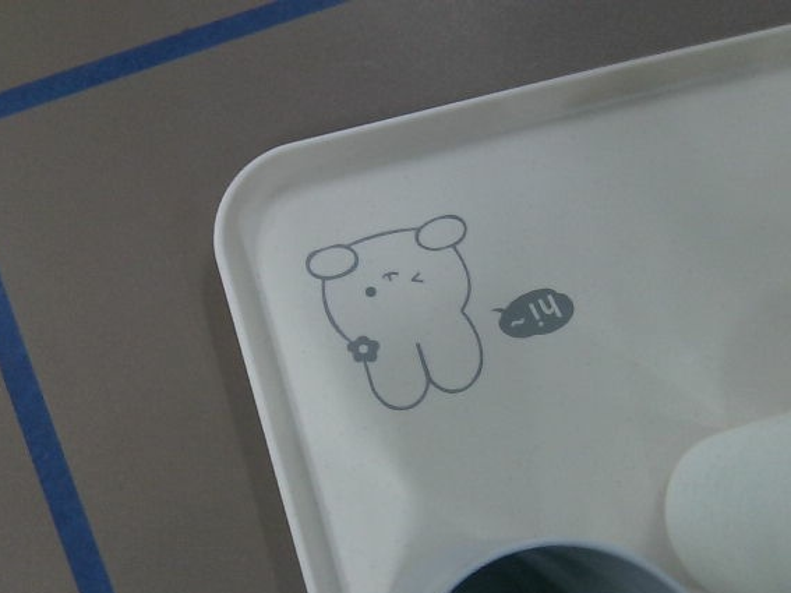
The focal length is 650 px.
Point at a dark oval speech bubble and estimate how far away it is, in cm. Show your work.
Position in the image: (537, 313)
Opposite edges: (499, 325), (571, 302)
Apparent size = √((571 - 499)² + (325 - 302)²) = 76 px
Real size ≈ 2.8 cm
Depth = focal length · real size / apparent size = 650 · 2.8 / 76 = 23.9 cm
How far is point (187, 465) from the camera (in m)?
0.215
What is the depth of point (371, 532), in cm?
21.4
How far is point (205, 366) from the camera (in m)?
0.222
